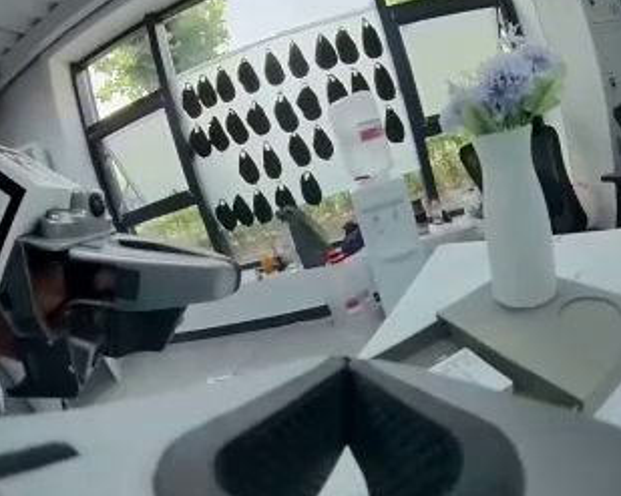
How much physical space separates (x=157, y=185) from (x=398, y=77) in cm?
208.7

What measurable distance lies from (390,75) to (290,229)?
1287mm

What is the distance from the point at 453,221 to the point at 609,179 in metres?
1.12

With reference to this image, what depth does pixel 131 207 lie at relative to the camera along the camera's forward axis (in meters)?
2.54

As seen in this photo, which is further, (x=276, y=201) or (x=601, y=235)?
(x=276, y=201)

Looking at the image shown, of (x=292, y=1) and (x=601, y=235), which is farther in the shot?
(x=292, y=1)

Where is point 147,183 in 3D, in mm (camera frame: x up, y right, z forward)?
(520, -1398, 2447)

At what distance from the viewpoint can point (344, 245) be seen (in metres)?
2.10

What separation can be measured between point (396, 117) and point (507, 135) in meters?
1.86

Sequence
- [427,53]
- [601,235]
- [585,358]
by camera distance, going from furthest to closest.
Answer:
[427,53] > [601,235] > [585,358]

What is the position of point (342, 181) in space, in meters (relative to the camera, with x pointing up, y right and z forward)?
(0.483, 0.228, 2.164)

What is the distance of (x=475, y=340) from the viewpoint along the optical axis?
1.124ft

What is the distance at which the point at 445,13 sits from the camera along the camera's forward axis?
5.308 ft

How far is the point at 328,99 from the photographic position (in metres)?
1.98

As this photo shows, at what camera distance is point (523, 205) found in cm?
30.7

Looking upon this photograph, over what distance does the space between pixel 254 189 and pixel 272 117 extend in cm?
55.9

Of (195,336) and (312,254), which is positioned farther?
(195,336)

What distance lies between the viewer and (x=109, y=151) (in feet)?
7.90

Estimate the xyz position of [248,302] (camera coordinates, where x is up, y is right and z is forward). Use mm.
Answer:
(-399, -459, 2242)

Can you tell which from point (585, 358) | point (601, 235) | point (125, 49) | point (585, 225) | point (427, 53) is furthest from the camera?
point (125, 49)

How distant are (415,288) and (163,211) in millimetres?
2405

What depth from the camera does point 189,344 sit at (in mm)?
2417

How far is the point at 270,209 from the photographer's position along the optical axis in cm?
232.6
